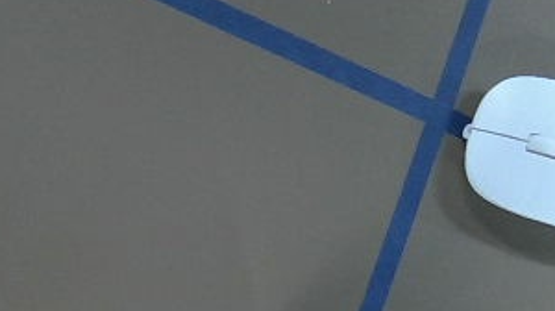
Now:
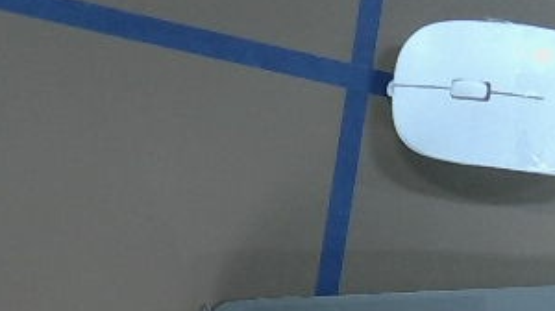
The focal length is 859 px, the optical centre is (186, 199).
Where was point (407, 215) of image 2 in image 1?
[460, 256]
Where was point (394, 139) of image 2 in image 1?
[462, 181]
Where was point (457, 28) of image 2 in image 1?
[541, 85]
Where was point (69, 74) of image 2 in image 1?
[168, 56]
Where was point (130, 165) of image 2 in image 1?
[208, 155]
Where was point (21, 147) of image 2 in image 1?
[109, 117]
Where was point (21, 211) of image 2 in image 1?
[97, 179]
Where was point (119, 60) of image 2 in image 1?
[217, 52]
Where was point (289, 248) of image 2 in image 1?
[342, 266]
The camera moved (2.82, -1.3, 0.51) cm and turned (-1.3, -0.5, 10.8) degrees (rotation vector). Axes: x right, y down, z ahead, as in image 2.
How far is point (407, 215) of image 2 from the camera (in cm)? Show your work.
In image 1: (460, 256)
Lens distortion: small
Corrected for the turn = (460, 256) rotated by (1.3, 0.5, -10.8) degrees = (472, 184)
Disparity in x = 472 − 407 = 65 px
Pixels from centre = 472 − 186 = 286 px
Depth = (focal length × move right − pixels from centre × move ahead) ÷ disparity = (859 × 2.82 − 286 × 0.51) ÷ 65 = (2422.38 − 145.86) ÷ 65 = 2276.52 ÷ 65 = 35.0 cm
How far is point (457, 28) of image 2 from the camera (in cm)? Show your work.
In image 1: (541, 85)
Lens distortion: small
Corrected for the turn = (541, 85) rotated by (1.3, 0.5, -10.8) degrees = (522, -1)
Disparity in x = 522 − 457 = 65 px
Pixels from centre = 522 − 186 = 336 px
Depth = (focal length × move right − pixels from centre × move ahead) ÷ disparity = (859 × 2.82 − 336 × 0.51) ÷ 65 = (2422.38 − 171.36) ÷ 65 = 2251.02 ÷ 65 = 34.6 cm
